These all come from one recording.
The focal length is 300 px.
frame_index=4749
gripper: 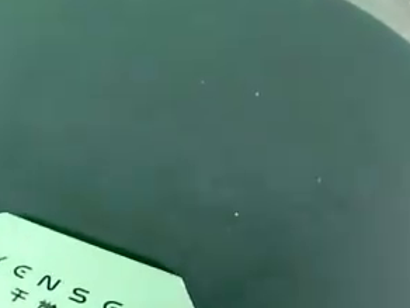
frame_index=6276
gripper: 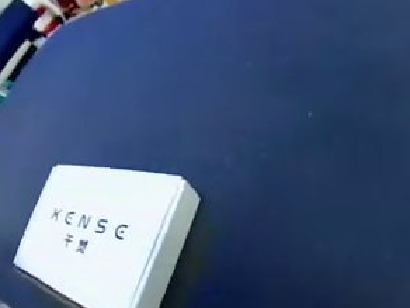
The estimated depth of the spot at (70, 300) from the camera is 24 cm.
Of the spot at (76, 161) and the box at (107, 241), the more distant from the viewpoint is the spot at (76, 161).
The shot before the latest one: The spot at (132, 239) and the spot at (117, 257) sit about 3 cm from each other.
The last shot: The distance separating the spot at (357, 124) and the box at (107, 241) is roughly 28 cm.
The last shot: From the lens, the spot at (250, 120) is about 32 cm away.
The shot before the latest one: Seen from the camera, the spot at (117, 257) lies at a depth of 25 cm.
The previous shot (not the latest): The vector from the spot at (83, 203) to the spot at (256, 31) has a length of 31 cm.
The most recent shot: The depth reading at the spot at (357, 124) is 27 cm.
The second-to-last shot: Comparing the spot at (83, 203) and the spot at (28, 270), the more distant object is the spot at (83, 203).
